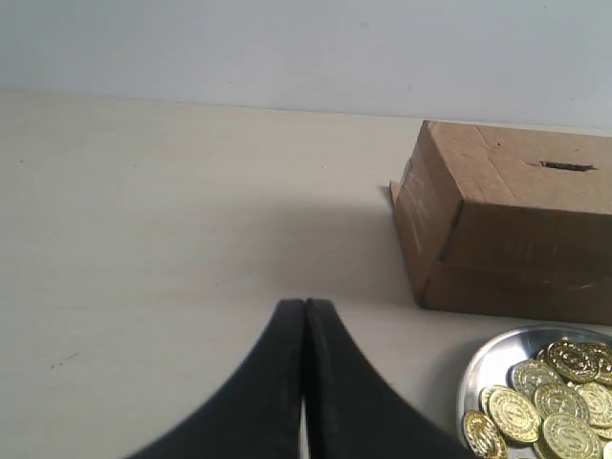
<question>How long would a straight line from point (583, 170) to the plate at (478, 367) be?
[A] 1.9 inches
[B] 3.6 inches
[C] 7.0 inches
[D] 13.5 inches</question>
<answer>C</answer>
<question>How long would a straight line from the box at (516, 230) to point (472, 146) be?
[A] 2.0 inches
[B] 1.1 inches
[C] 6.3 inches
[D] 3.6 inches</question>
<answer>D</answer>
<question>How long would a straight line from point (136, 313) to point (142, 398) be?
[A] 5.1 inches
[B] 0.8 inches
[C] 2.8 inches
[D] 1.5 inches</question>
<answer>C</answer>
<question>How long would a straight line from point (53, 429) to point (456, 260) be?
[A] 108.3 inches
[B] 50.3 inches
[C] 23.4 inches
[D] 10.9 inches</question>
<answer>D</answer>
